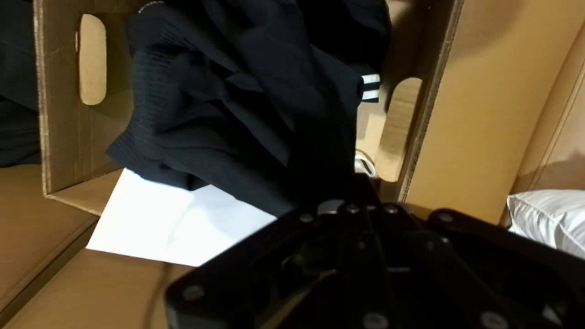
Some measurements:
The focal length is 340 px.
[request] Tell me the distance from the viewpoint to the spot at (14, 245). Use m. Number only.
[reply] 0.351
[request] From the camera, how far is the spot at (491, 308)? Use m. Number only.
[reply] 0.072
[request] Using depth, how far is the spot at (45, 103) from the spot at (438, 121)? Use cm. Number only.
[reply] 55.4
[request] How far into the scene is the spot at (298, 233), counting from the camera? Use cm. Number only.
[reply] 11.2
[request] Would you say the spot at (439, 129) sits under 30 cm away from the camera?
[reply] no
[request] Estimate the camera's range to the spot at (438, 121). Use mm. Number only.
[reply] 571
